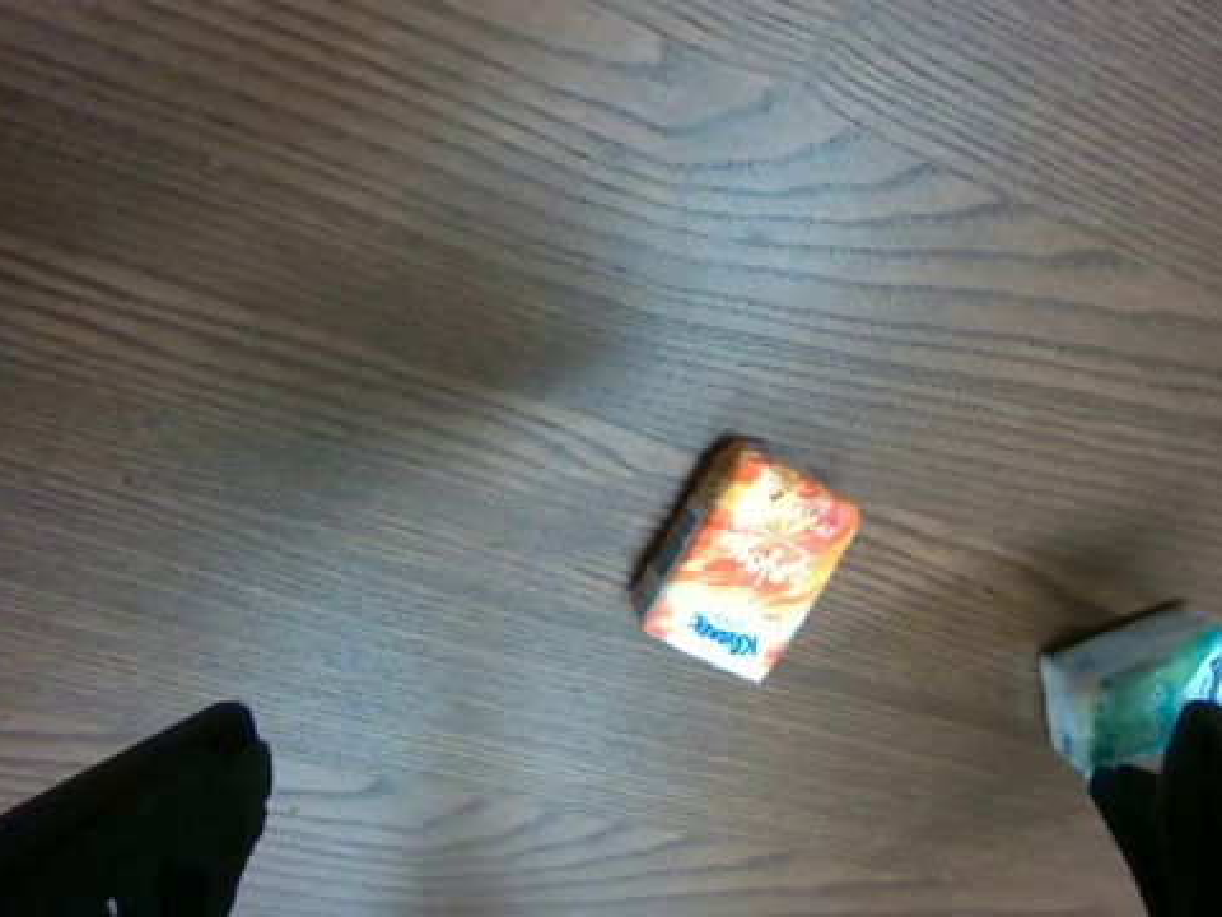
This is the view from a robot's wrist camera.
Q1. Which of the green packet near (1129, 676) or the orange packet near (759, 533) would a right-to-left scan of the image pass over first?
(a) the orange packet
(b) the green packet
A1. (b)

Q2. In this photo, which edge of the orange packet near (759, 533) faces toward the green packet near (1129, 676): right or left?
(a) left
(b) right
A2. (b)

